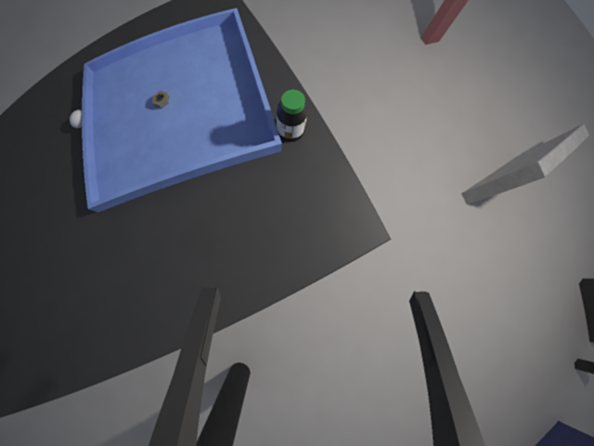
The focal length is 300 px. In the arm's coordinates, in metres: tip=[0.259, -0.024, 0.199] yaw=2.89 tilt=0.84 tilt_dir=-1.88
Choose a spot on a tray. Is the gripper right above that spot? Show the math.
Tray: at (190, 119)
Spot straight below the gripper: (290, 273)
Error right in the picture ≈ -0.169 m
Error up in the picture ≈ 0.235 m
Picture right, in the arm's axes = (cos(yaw), sin(yaw)) = (cos(2.89), sin(2.89)) = (-0.969, 0.249)
Picture up, in the arm's axes = (-sin(yaw), cos(yaw)) = (-0.249, -0.969)
Move = error right × picture right + error up × picture up = -0.169 × (-0.969, 0.249) + 0.235 × (-0.249, -0.969) = (0.105, -0.270) m
New position = tip + move = (0.259, -0.024) + (0.105, -0.270) = (0.364, -0.294) m
Distance to move = √(0.105² + (-0.270)²) = 0.290 m
Lined up (within 0.02 m)? 0.290 ≥ 0.02, so no
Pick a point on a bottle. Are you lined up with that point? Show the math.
Bottle: at (291, 116)
Spot straight below the gripper: (290, 273)
Error right in the picture ≈ -0.008 m
Error up in the picture ≈ 0.202 m
Picture right, in the arm's axes = (cos(yaw), sin(yaw)) = (cos(2.89), sin(2.89)) = (-0.969, 0.249)
Picture up, in the arm's axes = (-sin(yaw), cos(yaw)) = (-0.249, -0.969)
Move = error right × picture right + error up × picture up = -0.008 × (-0.969, 0.249) + 0.202 × (-0.249, -0.969) = (-0.043, -0.198) m
New position = tip + move = (0.259, -0.024) + (-0.043, -0.198) = (0.216, -0.222) m
Distance to move = √((-0.043)² + (-0.198)²) = 0.203 m
Lined up (within 0.02 m)? 0.203 ≥ 0.02, so no
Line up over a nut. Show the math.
Nut: at (162, 102)
Spot straight below the gripper: (290, 273)
Error right in the picture ≈ -0.220 m
Error up in the picture ≈ 0.264 m
Picture right, in the arm's axes = (cos(yaw), sin(yaw)) = (cos(2.89), sin(2.89)) = (-0.969, 0.249)
Picture up, in the arm's axes = (-sin(yaw), cos(yaw)) = (-0.249, -0.969)
Move = error right × picture right + error up × picture up = -0.220 × (-0.969, 0.249) + 0.264 × (-0.249, -0.969) = (0.147, -0.311) m
New position = tip + move = (0.259, -0.024) + (0.147, -0.311) = (0.406, -0.335) m
Distance to move = √(0.147² + (-0.311)²) = 0.344 m
Lined up before moving (within 0.02 m)? 0.344 ≥ 0.02, so no
